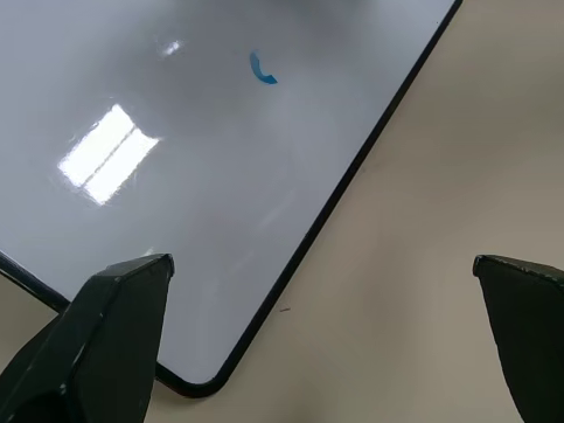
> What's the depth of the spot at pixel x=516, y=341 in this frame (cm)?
That's 8.5 centimetres.
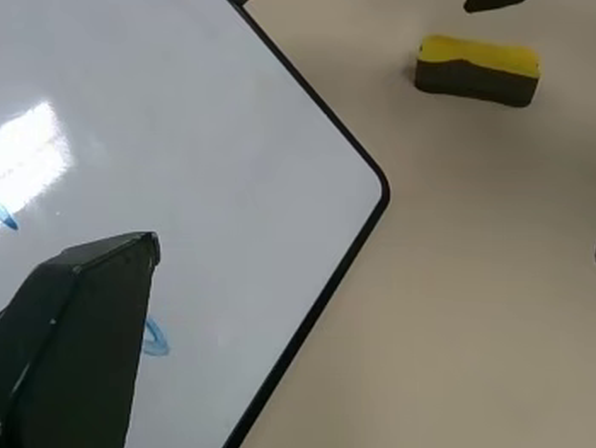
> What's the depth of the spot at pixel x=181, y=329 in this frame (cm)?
That's 19.3 centimetres.
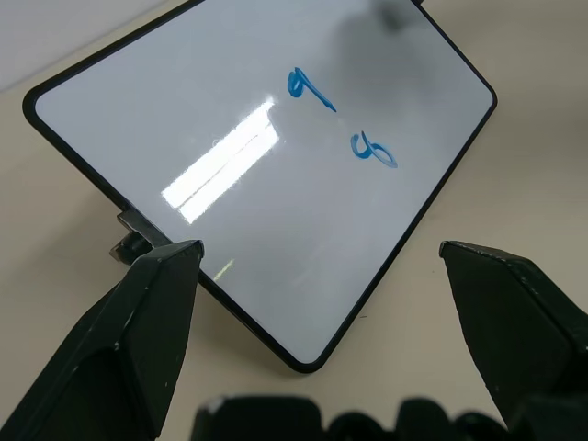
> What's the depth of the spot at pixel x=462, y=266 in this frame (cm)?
That's 9.3 centimetres.
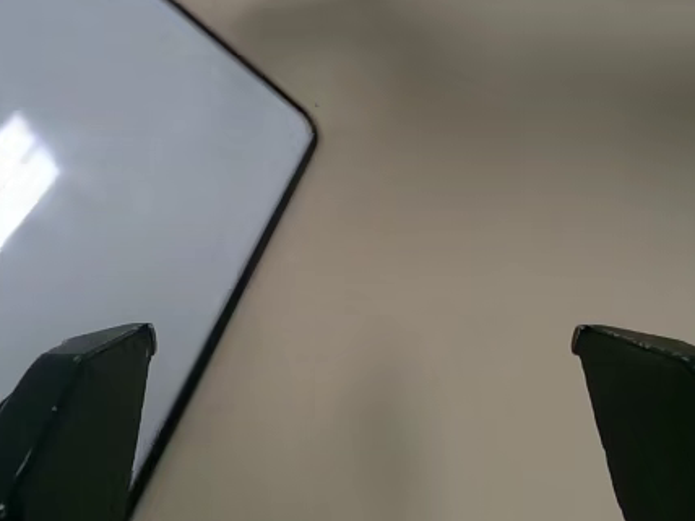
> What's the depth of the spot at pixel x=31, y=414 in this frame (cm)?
That's 6.5 centimetres.
